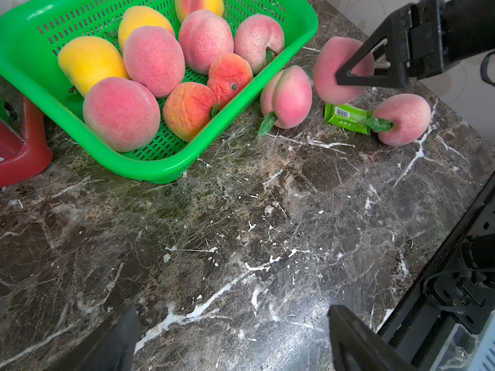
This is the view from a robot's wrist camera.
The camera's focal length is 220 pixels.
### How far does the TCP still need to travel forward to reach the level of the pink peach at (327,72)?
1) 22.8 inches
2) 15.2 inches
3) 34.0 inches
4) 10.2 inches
4

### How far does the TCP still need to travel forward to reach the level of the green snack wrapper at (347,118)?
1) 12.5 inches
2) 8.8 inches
1

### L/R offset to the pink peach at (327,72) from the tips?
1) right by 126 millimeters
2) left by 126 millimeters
1

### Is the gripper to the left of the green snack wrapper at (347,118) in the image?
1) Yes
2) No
1

